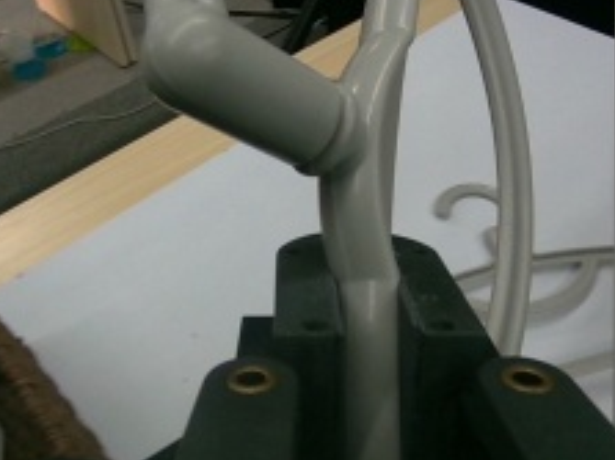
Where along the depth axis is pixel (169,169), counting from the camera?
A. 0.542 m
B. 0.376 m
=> A.
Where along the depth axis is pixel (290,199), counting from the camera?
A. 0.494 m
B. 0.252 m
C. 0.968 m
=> A.
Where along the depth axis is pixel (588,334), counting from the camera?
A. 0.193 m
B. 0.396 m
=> B.
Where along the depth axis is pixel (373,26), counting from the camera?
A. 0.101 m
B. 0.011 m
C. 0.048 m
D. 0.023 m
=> A.
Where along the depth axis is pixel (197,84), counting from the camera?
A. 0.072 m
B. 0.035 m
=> A.
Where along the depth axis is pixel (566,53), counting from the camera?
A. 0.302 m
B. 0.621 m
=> B.
